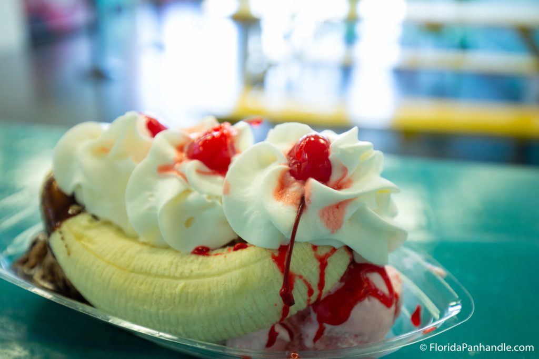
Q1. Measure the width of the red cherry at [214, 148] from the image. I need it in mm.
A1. That'd be about 21 mm.

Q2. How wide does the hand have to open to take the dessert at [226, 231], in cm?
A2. 9.3 cm wide.

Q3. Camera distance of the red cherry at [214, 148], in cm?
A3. 38.4 cm, roughly.

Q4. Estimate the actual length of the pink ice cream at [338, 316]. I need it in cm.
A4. 7.6 cm or so.

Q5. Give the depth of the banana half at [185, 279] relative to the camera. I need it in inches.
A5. 14.2 in from the camera.

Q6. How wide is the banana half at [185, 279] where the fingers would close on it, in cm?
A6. I'd estimate 3.5 cm.

